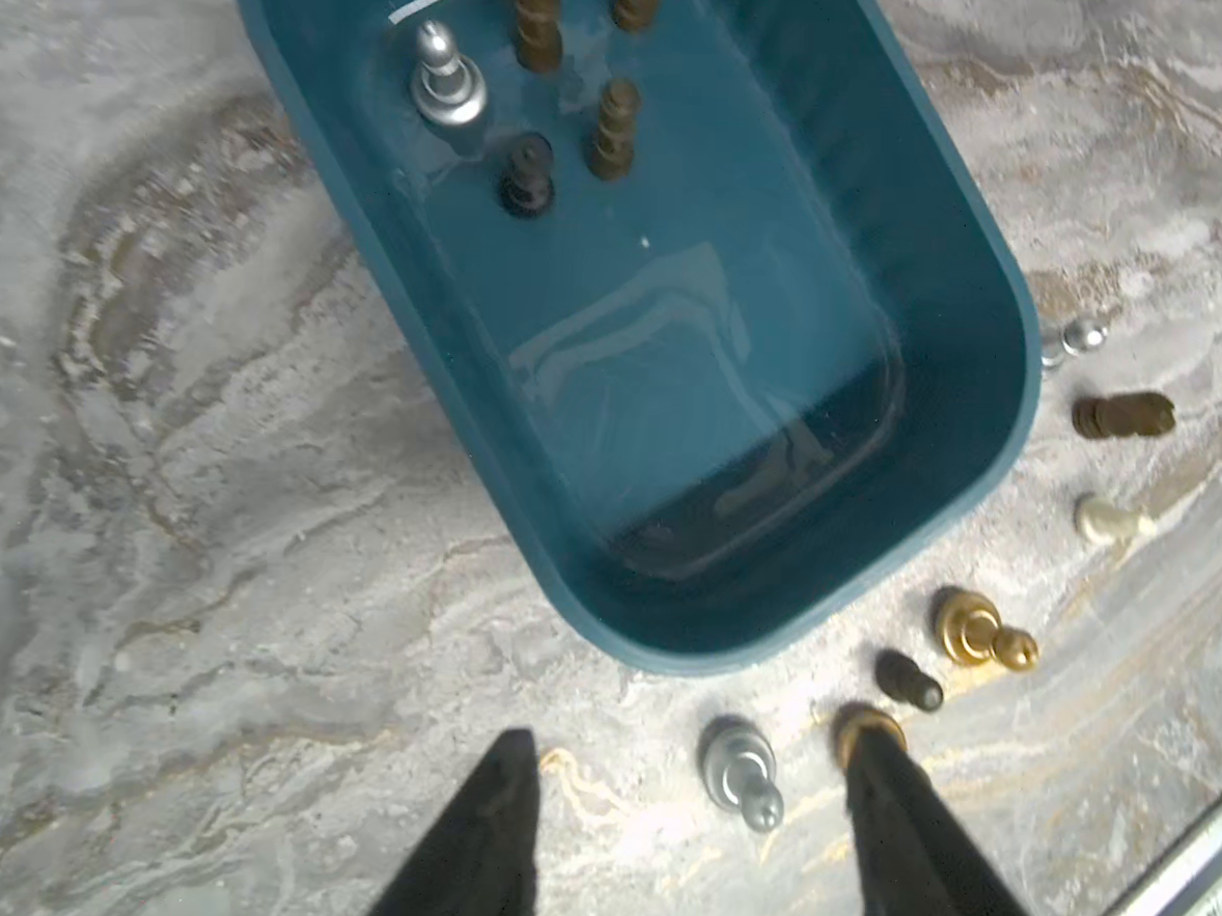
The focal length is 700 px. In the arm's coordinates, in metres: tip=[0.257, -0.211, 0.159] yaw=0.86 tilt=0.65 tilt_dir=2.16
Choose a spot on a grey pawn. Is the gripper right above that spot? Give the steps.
Grey pawn: at (739, 762)
Going straight down, the gripper lands at: (637, 647)
Error right in the image ≈ 0.041 m
Error up in the image ≈ -0.046 m
Image right, in the arm's axes = (cos(yaw), sin(yaw)) = (cos(0.86), sin(0.86)) = (0.652, 0.758)
Image up, in the arm's axes = (-sin(yaw), cos(yaw)) = (-0.758, 0.652)
Move = error right * image right + error up * image up = 0.041 * (0.652, 0.758) + (-0.046) * (-0.758, 0.652) = (0.062, 0.001) m
Target = tip + move = (0.257, -0.211) + (0.062, 0.001) = (0.319, -0.210) m
Distance to move = sqrt(0.062^2 + 0.001^2) = 0.062 m
Lined up (within 0.02 m)? 0.062 >= 0.02, so no
